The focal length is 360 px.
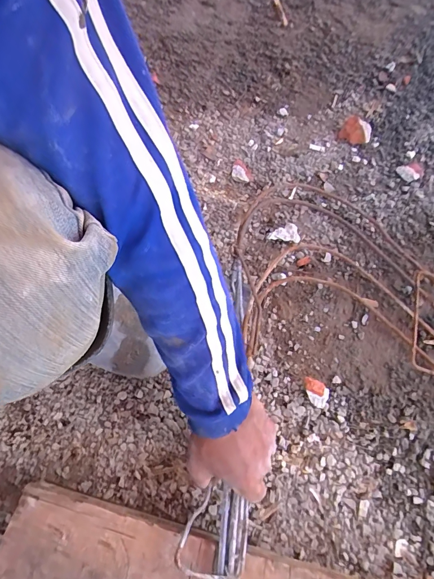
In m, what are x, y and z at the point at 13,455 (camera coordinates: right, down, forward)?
(-0.258, 0.211, 0.460)

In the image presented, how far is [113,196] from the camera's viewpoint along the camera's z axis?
0.648 ft

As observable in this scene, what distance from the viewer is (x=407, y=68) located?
83.5 centimetres

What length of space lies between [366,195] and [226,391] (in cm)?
48.7

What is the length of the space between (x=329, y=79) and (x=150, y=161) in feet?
2.45

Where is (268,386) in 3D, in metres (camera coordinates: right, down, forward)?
(0.072, 0.136, 0.508)

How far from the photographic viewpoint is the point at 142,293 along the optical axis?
26.7 cm

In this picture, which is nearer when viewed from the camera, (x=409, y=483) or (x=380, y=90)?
(x=409, y=483)

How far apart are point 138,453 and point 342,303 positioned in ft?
1.19

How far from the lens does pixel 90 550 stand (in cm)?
37.8

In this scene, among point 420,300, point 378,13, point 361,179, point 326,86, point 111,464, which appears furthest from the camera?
point 378,13

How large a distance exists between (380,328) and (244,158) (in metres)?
0.39

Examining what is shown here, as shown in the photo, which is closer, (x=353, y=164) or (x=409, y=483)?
(x=409, y=483)

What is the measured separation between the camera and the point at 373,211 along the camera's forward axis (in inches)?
24.99

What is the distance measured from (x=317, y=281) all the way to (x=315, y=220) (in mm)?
119

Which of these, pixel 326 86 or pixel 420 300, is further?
pixel 326 86

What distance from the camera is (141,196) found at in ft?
0.67

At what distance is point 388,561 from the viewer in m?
0.43

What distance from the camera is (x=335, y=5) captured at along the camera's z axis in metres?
0.88

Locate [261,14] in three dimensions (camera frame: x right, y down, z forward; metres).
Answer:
(0.099, -0.617, 0.813)

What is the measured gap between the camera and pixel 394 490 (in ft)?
1.51

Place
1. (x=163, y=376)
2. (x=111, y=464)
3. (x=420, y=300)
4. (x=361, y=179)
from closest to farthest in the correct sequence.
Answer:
(x=111, y=464) < (x=163, y=376) < (x=420, y=300) < (x=361, y=179)

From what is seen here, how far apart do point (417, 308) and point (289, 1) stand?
798mm
